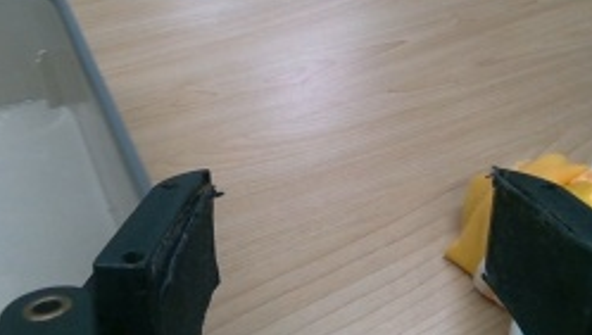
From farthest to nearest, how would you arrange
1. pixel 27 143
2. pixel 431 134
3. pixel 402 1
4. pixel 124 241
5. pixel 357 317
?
pixel 402 1 → pixel 431 134 → pixel 27 143 → pixel 357 317 → pixel 124 241

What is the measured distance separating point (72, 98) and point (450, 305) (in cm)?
24.9

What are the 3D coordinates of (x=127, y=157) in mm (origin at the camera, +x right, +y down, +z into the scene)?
(-61, -3, 187)

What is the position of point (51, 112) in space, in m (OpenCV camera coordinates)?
(-0.158, -0.035, 0.333)

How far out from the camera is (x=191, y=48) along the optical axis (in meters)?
0.401

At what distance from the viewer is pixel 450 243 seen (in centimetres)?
28.5

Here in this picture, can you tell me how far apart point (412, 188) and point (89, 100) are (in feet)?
0.613

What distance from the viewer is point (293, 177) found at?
312 millimetres

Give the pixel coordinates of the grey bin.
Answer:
[91,96]

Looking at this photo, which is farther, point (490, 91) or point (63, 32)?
point (490, 91)

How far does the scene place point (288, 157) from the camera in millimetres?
324

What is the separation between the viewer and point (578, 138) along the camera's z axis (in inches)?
14.14

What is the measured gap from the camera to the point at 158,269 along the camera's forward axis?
70 mm

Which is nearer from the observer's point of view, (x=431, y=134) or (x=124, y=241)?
(x=124, y=241)

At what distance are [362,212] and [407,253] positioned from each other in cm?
3.5

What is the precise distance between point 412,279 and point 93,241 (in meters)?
0.166

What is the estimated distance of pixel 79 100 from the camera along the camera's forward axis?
0.945 ft

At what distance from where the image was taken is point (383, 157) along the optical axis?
1.083ft
